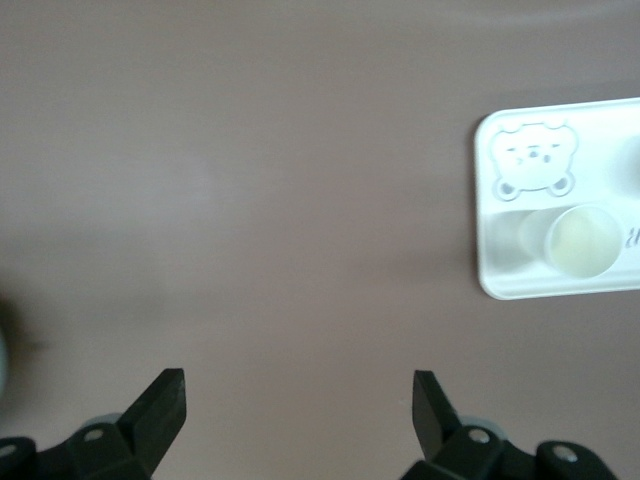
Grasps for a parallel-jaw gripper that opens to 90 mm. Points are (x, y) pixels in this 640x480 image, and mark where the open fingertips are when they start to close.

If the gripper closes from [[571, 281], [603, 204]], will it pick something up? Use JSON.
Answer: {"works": true}

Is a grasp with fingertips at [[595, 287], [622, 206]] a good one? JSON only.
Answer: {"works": false, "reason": "slips"}

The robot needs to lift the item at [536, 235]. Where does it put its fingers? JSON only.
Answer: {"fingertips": [[562, 279], [586, 199]]}

